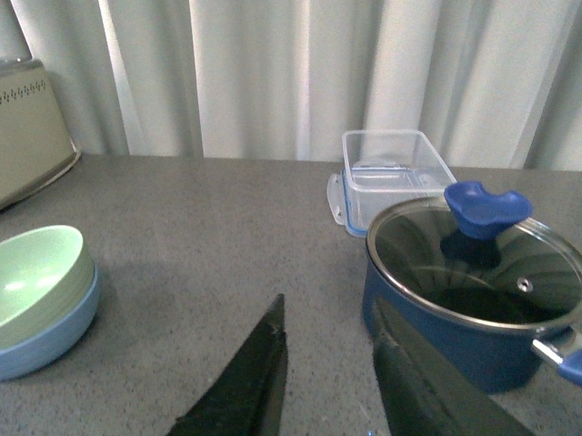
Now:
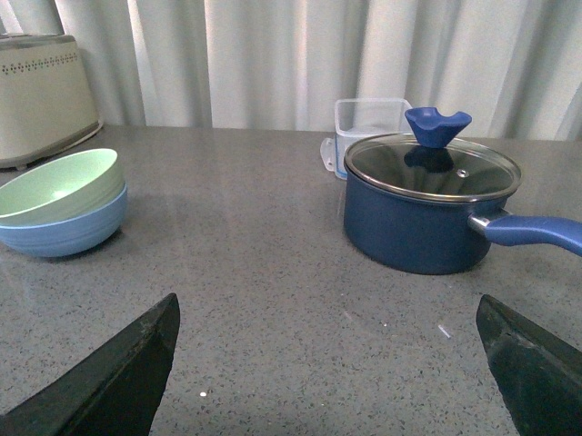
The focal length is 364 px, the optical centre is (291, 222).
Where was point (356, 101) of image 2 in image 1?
[366, 132]
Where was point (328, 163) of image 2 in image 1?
[337, 214]
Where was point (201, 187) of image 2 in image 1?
[191, 249]
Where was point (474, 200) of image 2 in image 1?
[540, 329]
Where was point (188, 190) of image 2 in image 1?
[176, 254]
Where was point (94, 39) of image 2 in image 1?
[65, 61]
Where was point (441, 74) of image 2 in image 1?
[460, 98]
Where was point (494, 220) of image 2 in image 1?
[565, 352]
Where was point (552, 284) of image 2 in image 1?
out of view
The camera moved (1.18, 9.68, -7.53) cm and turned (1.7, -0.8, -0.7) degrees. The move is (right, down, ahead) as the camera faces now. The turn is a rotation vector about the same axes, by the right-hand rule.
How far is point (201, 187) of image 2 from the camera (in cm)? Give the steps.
In image 1: (191, 249)
Lens distortion: small
Corrected for the turn = (191, 249) rotated by (-1.7, 0.8, 0.7) degrees = (196, 259)
Shift in y = 259 - 187 = 72 px
Pixels from centre = 259 - 222 = 37 px
Depth = (focal length * move down - pixels from centre * move ahead) / shift = (364 * 9.68 - 37 * (-7.53)) / 72 = (3523.52 - (-278.61)) / 72 = 3802.13 / 72 = 52.8 cm
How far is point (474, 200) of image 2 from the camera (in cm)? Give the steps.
In image 1: (540, 329)
Lens distortion: small
Corrected for the turn = (540, 329) rotated by (-1.7, 0.8, 0.7) degrees = (549, 345)
Shift in y = 345 - 200 = 145 px
Pixels from centre = 345 - 222 = 123 px
Depth = (focal length * move down - pixels from centre * move ahead) / shift = (364 * 9.68 - 123 * (-7.53)) / 145 = (3523.52 - (-926.19)) / 145 = 4449.71 / 145 = 30.7 cm
